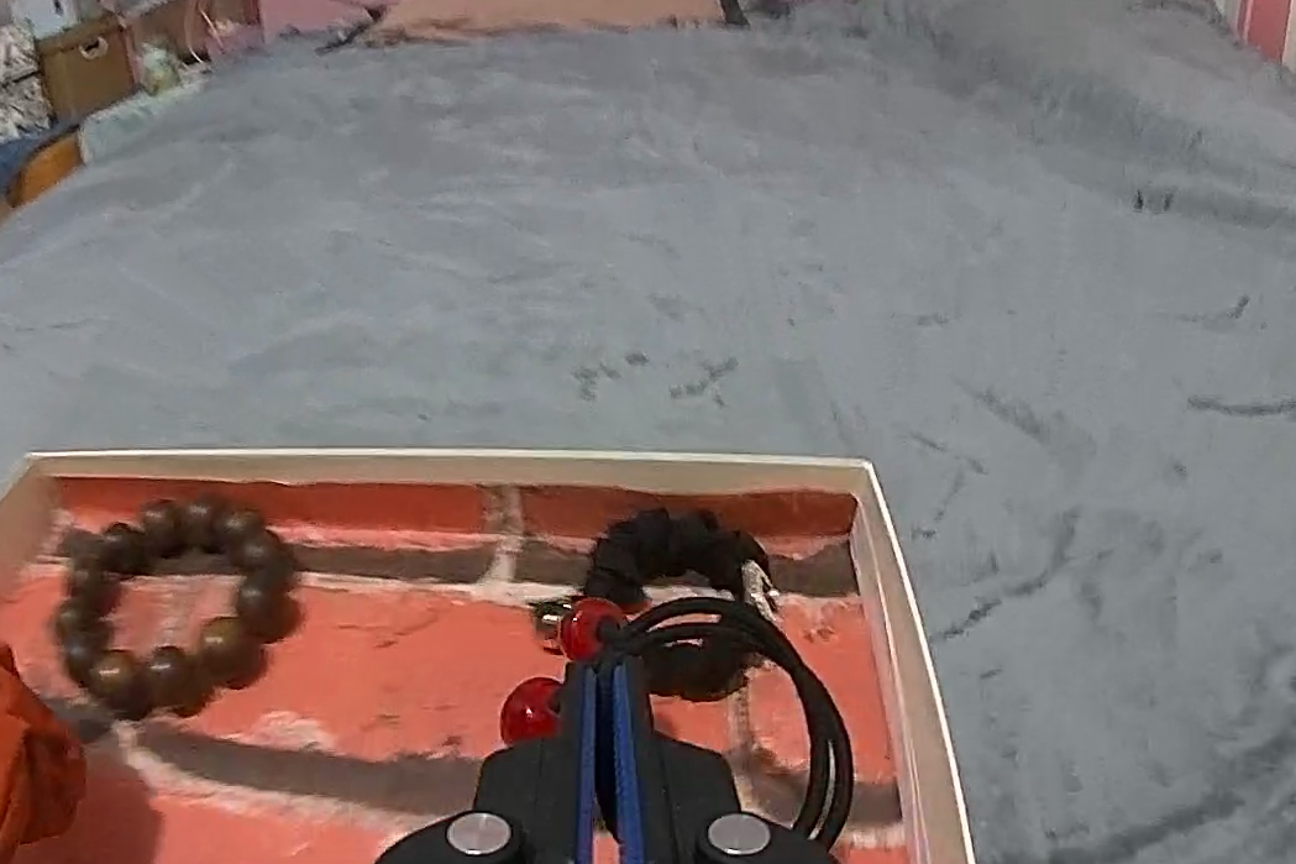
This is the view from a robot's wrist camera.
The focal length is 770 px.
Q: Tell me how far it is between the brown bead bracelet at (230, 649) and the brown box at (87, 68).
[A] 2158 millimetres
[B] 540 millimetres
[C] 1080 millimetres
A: A
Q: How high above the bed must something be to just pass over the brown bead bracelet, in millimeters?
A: 21 millimetres
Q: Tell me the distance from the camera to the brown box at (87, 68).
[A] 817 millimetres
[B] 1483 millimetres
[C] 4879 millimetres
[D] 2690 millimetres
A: B
